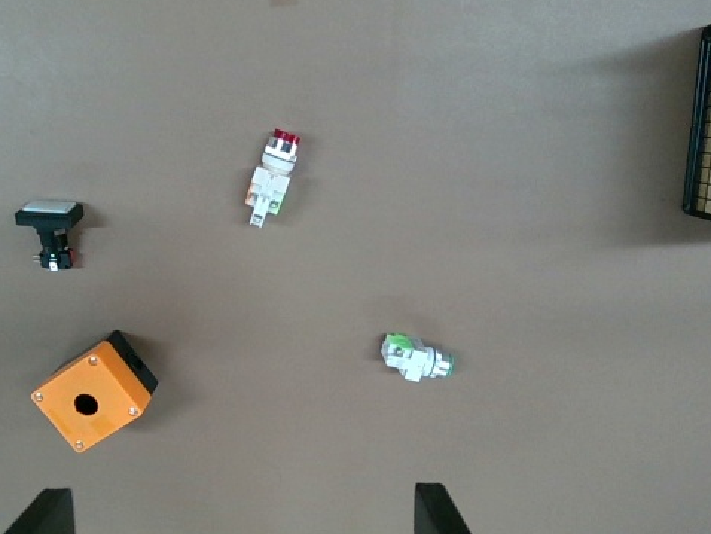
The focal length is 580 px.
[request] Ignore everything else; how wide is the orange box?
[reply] 95 mm wide.
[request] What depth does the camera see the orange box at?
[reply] About 513 mm from the camera.
